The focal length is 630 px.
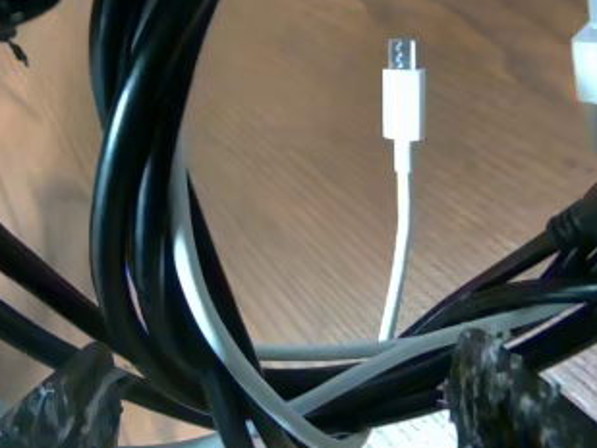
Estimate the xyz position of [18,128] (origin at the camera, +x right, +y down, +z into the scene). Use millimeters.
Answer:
(-237, -81, 513)

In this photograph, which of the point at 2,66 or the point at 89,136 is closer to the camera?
the point at 89,136

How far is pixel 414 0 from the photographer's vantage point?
286 mm

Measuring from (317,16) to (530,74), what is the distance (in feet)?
0.406

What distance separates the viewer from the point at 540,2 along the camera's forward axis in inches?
9.78

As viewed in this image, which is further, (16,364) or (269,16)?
(16,364)

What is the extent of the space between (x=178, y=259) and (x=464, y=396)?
0.048 metres

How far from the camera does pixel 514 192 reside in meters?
0.240

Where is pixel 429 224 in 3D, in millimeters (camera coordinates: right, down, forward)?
(53, 0, 258)

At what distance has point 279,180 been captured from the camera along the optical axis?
315 millimetres

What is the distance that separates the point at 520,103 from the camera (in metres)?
0.245

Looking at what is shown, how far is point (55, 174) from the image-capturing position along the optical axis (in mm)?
458

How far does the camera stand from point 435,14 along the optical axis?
27.8cm

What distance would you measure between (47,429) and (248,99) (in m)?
0.287

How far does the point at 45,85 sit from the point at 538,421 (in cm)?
50.8

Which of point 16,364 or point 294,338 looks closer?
point 294,338

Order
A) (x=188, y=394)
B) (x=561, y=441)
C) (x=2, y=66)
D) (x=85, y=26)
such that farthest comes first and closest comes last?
1. (x=2, y=66)
2. (x=85, y=26)
3. (x=188, y=394)
4. (x=561, y=441)

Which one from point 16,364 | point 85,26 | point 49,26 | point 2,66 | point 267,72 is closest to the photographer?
point 267,72

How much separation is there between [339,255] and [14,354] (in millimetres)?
277

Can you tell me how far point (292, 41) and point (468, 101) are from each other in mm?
114

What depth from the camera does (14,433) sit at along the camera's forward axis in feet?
0.222

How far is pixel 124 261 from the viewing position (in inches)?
3.93

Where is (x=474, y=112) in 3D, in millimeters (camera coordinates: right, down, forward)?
(71, -46, 256)
